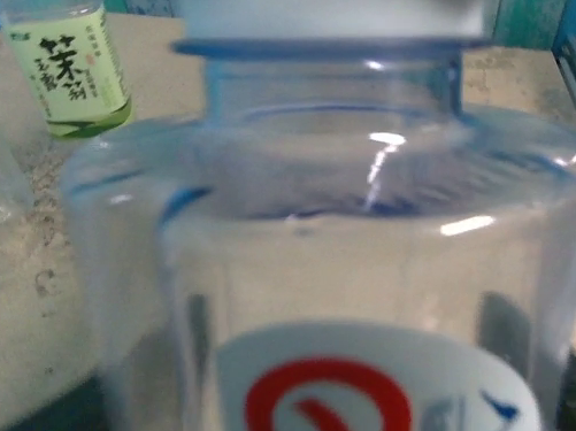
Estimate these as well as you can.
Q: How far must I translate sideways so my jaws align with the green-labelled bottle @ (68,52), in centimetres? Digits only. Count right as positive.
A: -18.2
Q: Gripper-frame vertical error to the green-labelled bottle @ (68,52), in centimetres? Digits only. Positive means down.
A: -0.6
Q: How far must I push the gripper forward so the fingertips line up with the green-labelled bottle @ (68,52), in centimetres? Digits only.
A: 22.5
